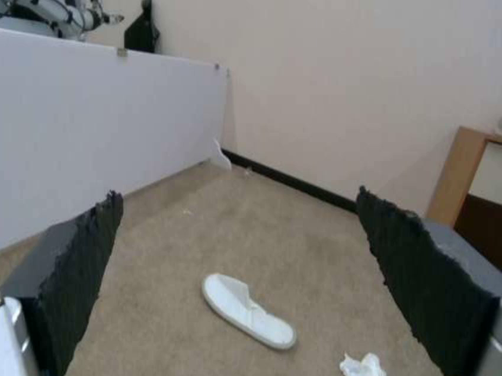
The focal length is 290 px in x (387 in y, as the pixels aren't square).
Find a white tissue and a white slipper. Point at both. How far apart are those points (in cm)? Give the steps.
White tissue: pixel (364, 372), depth ≈ 66.0 cm
White slipper: pixel (248, 310), depth ≈ 73.2 cm
Offset across the image ≈ 27.6 cm
Depth offset = 73.2 - 66.0 = 7.2 cm
Total distance = √(offset across the image² + depth offset²) = √(27.6² + 7.2²) = 28.5 cm
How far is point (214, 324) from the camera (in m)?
0.71
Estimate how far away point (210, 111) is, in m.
1.56
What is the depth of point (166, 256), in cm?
89.0
